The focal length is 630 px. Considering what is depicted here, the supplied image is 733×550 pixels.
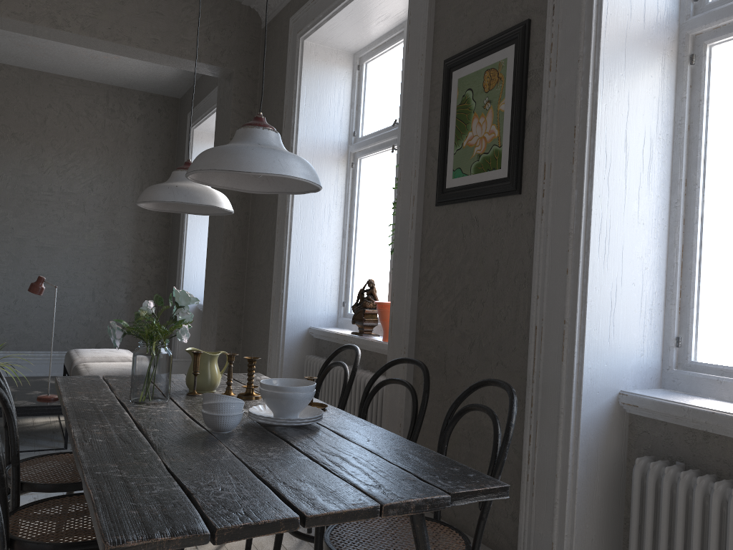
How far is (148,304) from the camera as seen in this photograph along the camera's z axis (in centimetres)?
231

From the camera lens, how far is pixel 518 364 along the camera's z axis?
2.17 m

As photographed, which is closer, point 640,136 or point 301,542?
point 640,136

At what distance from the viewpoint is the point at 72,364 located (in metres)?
5.19

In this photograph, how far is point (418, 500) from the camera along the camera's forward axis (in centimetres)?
138

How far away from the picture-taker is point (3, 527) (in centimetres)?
122

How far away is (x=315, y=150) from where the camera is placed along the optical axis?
13.7 feet

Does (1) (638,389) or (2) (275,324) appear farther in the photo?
(2) (275,324)

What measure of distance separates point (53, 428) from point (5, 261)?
9.27ft

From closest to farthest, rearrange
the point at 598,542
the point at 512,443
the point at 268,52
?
the point at 598,542
the point at 512,443
the point at 268,52

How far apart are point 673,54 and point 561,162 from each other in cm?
56

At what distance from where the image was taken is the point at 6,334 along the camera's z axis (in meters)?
6.69

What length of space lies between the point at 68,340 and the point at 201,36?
13.2 ft

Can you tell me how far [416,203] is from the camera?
2745 millimetres

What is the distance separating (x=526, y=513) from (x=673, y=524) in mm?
448

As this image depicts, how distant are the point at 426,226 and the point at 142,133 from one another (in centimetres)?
572

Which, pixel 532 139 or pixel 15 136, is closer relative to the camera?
pixel 532 139

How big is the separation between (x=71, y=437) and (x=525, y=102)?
1768 mm

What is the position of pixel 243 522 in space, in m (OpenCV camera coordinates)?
(-0.28, 0.46, 1.19)

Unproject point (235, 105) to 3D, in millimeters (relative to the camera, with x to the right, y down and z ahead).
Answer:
(-1208, -1288, 4824)

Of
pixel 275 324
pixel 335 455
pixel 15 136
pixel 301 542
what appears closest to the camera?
pixel 335 455

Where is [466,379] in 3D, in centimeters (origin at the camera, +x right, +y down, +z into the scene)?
(28, 40, 242)

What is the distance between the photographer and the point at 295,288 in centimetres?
412
